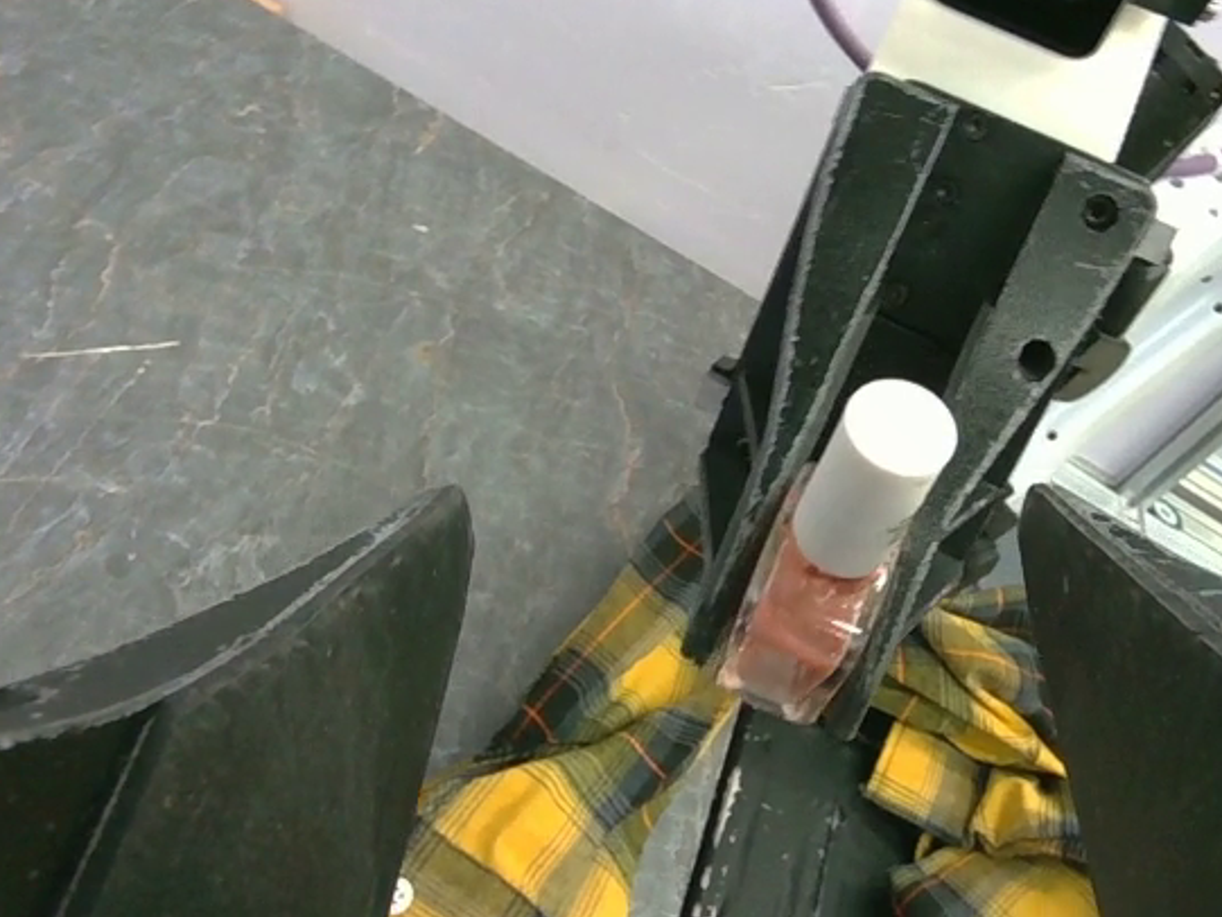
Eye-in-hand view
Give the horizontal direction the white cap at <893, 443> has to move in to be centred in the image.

Left

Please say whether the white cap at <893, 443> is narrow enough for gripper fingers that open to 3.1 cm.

Yep

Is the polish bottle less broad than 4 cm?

Yep

